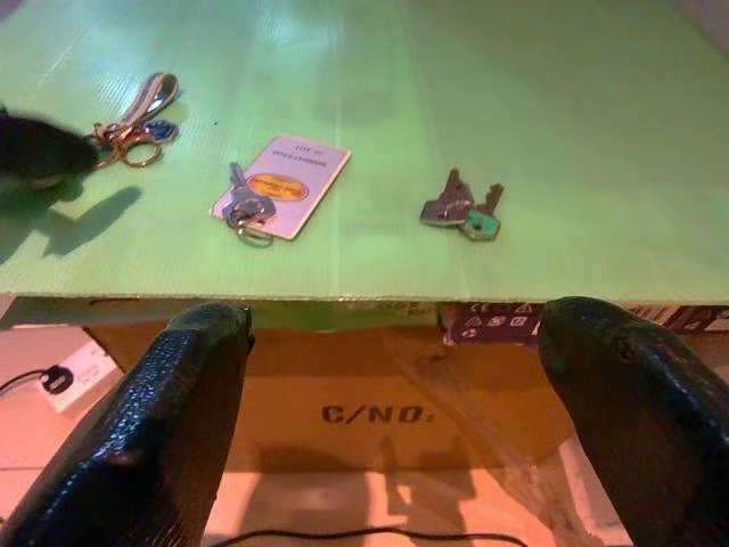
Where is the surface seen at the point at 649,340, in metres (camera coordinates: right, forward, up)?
(0.045, 0.072, -0.011)

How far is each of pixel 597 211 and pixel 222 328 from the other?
8.59 inches

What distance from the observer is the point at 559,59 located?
335mm

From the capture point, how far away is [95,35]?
33.8 cm

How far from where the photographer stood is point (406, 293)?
0.691ft

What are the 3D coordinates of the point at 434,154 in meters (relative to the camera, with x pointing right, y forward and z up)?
(0.040, 0.262, 0.067)

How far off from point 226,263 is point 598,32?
0.35 meters

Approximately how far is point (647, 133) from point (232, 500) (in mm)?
640

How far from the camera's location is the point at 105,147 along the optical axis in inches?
10.12

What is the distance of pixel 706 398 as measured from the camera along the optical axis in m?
0.06

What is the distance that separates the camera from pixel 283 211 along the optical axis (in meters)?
0.23

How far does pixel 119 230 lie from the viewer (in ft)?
0.73

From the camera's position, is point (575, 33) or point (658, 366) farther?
point (575, 33)

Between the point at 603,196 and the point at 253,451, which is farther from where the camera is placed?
the point at 253,451

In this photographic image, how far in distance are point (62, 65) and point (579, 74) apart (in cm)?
35.9

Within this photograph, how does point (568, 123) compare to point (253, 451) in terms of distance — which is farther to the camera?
point (253, 451)

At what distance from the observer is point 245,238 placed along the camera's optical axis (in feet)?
0.73

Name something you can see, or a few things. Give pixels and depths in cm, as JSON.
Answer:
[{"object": "white rectangular card", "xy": [275, 188], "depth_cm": 24.2}]
